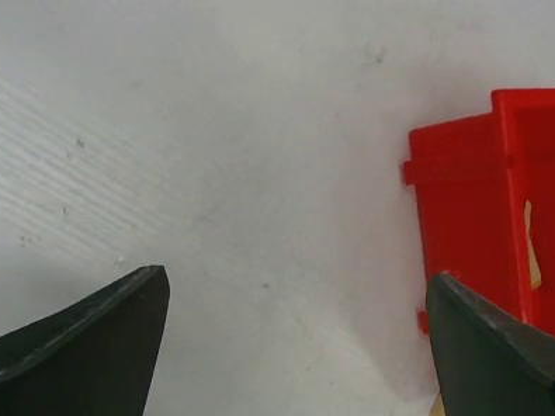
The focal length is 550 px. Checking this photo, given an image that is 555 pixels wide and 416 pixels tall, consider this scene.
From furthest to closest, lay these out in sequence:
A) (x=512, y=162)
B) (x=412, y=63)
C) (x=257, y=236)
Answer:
(x=412, y=63)
(x=257, y=236)
(x=512, y=162)

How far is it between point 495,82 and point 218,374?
0.844ft

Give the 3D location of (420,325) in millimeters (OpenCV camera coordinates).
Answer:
(86, 70, 325)

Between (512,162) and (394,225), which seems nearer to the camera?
(512,162)

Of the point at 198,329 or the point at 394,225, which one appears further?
the point at 394,225

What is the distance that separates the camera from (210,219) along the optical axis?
0.883 feet

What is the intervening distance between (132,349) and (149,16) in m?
0.18

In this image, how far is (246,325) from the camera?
276 mm

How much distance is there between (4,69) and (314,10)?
155mm

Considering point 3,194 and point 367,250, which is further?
point 367,250

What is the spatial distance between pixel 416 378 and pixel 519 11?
0.847 ft

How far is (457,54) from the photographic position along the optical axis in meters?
0.35

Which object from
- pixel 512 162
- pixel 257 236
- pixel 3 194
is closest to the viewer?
pixel 3 194

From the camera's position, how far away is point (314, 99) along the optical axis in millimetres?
298

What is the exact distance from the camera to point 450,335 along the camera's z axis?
0.12 metres

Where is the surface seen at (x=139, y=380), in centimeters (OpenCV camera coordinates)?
(-3.2, 4.0, 13.1)

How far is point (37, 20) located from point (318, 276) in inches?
6.99

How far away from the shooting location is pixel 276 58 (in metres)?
0.29

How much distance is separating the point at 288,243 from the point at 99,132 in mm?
107

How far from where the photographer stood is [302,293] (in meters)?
0.29

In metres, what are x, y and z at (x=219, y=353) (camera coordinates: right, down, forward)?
(-0.028, 0.071, 0.269)

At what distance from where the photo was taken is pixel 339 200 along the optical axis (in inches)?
11.93

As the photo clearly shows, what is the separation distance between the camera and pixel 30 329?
3.97 inches
